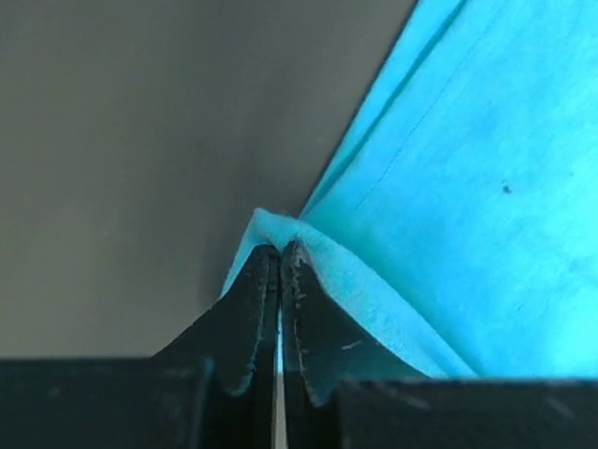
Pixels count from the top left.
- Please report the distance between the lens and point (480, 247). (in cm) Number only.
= 19.8
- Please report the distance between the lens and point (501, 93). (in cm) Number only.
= 19.1
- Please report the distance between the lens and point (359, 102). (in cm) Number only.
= 18.5
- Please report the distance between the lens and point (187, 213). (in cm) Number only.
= 18.2
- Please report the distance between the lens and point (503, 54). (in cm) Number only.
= 18.9
